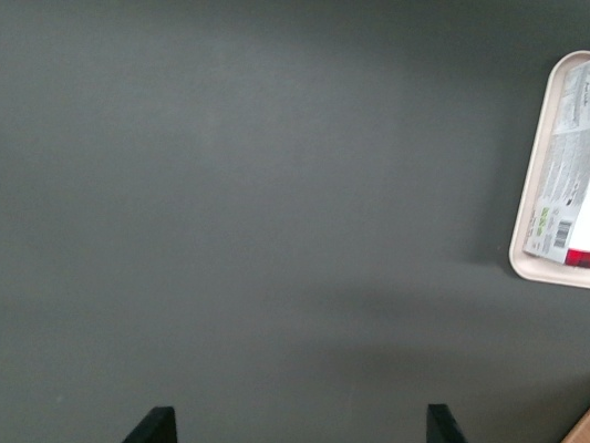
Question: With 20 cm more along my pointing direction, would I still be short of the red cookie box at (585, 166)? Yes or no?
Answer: Yes

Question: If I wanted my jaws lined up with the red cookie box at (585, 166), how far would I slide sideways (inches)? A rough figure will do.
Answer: 11 in right

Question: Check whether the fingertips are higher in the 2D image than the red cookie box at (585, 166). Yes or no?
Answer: No

